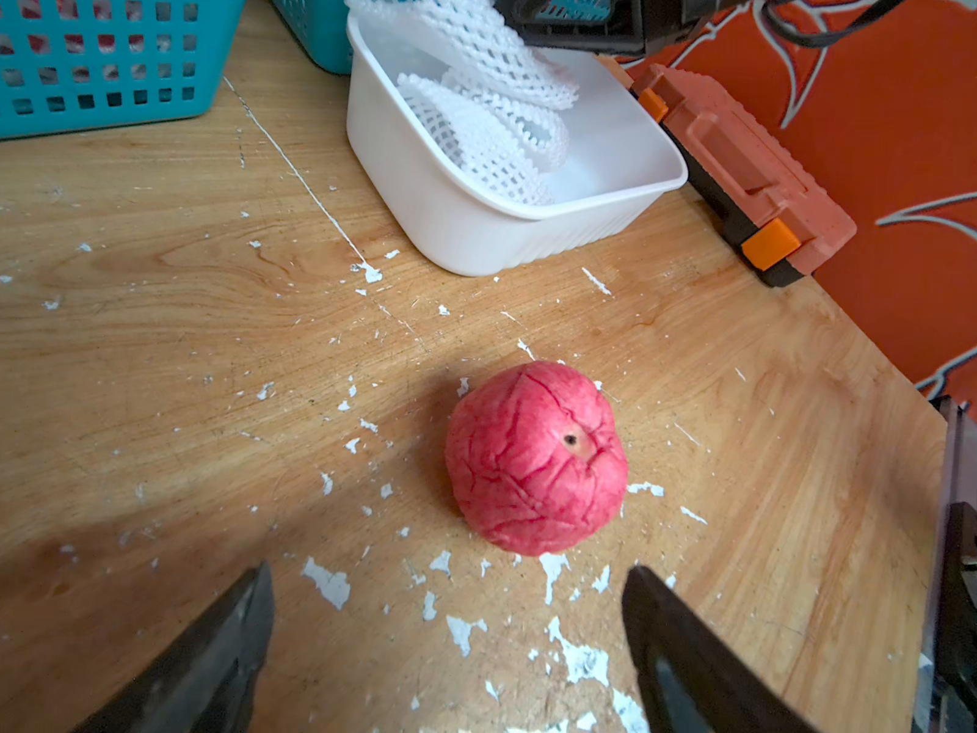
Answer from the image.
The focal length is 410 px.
### How far must I translate sideways so my jaws align with the bare apple? Answer in a sentence.
The side-to-side move that centers the gripper on the bare apple is 2.8 cm right.

### Is the bare apple still farther away than 2 cm along the line the tool tip is pointing?
yes

